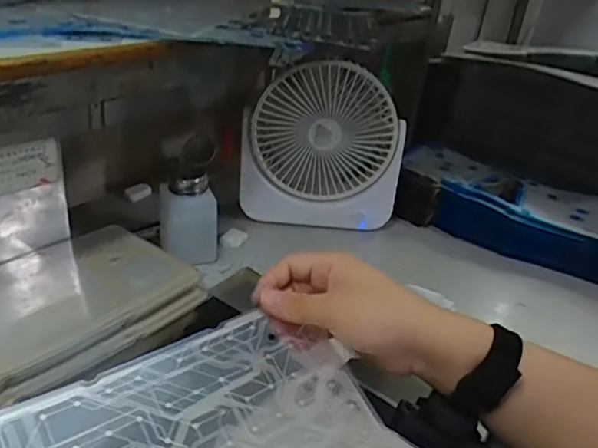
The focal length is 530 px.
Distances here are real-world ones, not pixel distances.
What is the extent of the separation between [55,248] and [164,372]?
0.189m

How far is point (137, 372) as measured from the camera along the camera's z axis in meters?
0.338

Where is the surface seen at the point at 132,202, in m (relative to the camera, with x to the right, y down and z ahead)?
(-0.215, -0.027, 0.686)

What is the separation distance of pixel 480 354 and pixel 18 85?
0.334 metres

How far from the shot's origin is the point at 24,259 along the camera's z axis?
449 millimetres

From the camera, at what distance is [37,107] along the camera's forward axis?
1.052 feet

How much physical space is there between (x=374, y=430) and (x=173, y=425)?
13.7 cm

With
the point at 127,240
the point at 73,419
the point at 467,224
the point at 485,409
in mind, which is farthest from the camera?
the point at 467,224

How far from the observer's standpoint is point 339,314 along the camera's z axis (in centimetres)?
37.0

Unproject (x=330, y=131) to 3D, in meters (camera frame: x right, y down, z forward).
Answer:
(0.036, -0.107, 0.616)

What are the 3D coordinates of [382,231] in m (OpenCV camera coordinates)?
(0.110, 0.010, 0.696)

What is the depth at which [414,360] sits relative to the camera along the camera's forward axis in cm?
37.0

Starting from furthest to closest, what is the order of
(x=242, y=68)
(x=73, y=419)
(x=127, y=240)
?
(x=242, y=68) > (x=127, y=240) > (x=73, y=419)

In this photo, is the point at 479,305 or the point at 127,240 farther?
the point at 479,305

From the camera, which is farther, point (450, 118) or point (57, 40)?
point (450, 118)

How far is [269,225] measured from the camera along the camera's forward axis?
2.184 feet

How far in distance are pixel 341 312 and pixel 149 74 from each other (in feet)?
0.704

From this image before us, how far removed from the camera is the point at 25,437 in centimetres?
29.1

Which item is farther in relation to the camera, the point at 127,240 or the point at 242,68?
the point at 242,68

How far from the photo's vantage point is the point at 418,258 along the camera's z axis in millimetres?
668

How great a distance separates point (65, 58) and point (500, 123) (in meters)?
0.702

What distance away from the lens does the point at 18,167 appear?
42.7 cm

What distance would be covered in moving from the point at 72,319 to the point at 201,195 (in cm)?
19.6
